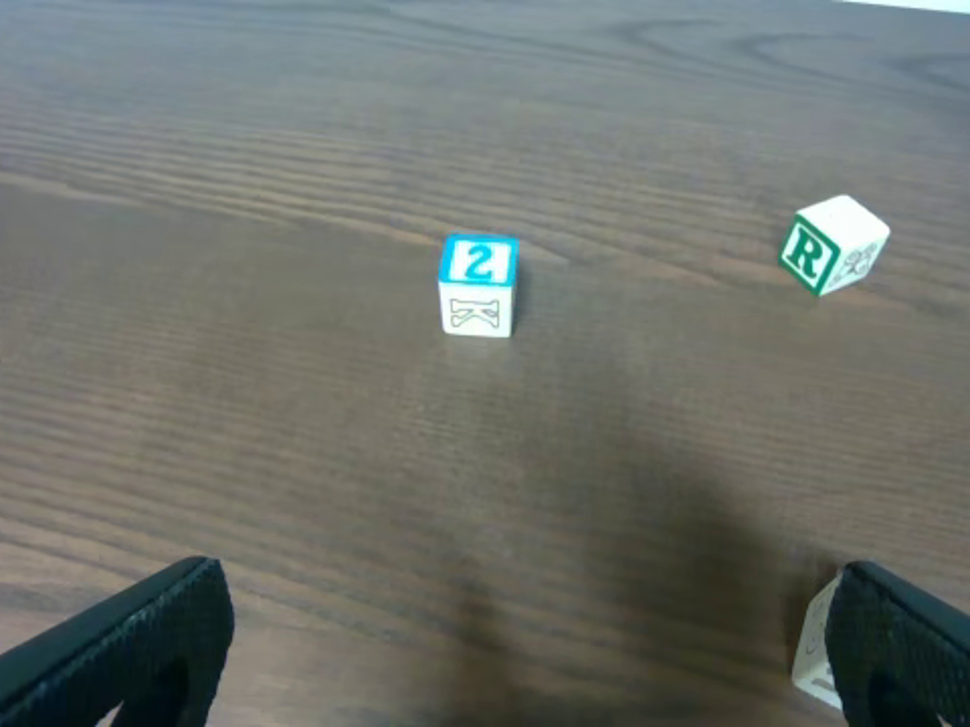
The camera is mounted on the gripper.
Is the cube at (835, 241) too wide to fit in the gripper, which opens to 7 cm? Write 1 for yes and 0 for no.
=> 0
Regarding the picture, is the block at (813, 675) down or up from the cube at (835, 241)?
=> down
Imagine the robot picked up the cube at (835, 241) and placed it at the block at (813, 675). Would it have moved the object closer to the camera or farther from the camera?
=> closer
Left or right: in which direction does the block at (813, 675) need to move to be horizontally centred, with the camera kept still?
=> left
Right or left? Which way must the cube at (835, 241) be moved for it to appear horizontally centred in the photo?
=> left
